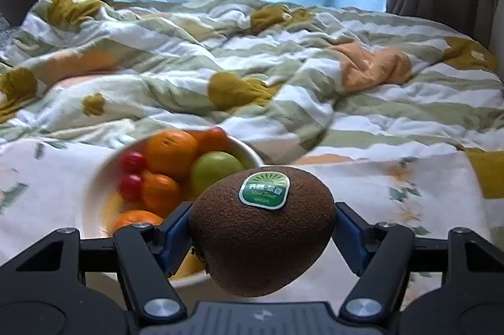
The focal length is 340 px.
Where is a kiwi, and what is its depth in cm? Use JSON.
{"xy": [252, 250], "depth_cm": 10.8}
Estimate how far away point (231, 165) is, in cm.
32.1
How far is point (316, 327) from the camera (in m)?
0.052
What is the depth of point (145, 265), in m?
0.073
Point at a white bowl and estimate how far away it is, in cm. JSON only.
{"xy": [101, 186], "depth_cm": 34.5}
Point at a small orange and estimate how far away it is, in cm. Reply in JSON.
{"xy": [160, 190], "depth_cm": 32.1}
